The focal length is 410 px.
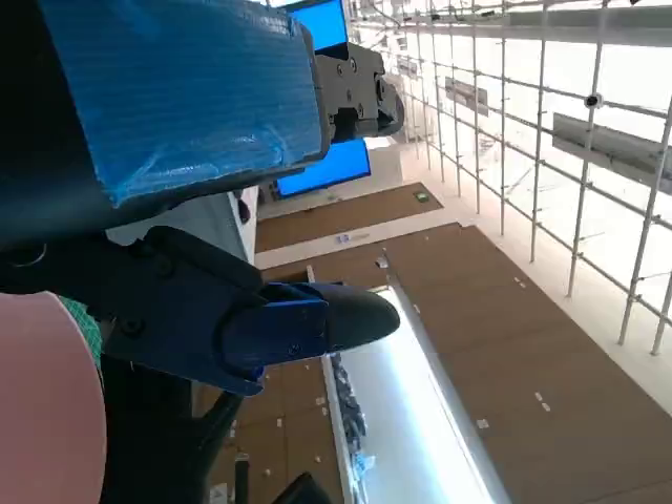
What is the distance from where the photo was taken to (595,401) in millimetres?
2048

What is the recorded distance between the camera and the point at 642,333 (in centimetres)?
253.0

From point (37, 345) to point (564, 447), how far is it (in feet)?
7.226

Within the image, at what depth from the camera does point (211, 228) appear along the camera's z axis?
111.9 centimetres

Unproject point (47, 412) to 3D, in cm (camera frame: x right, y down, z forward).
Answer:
(-20.8, 11.4, 29.5)

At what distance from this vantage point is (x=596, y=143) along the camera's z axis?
263.8 cm

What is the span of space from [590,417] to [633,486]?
33.6cm

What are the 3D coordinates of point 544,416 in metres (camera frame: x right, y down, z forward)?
(1.045, 0.806, 2.035)

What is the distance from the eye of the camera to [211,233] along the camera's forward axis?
112.2cm

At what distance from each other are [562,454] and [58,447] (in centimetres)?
214.6

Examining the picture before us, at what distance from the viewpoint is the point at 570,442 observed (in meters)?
1.897

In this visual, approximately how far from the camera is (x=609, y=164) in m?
2.560

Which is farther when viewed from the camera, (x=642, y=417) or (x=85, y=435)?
(x=642, y=417)

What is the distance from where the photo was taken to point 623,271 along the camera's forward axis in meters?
2.688

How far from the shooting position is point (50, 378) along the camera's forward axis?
299 mm

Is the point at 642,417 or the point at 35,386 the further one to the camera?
the point at 642,417

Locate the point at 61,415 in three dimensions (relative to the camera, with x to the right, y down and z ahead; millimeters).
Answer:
(-199, 117, 297)

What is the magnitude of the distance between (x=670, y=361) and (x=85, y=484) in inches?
117.74

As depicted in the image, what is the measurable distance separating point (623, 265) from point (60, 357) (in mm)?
3175

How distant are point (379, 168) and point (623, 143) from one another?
9.216 feet

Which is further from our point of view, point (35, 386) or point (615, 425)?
point (615, 425)
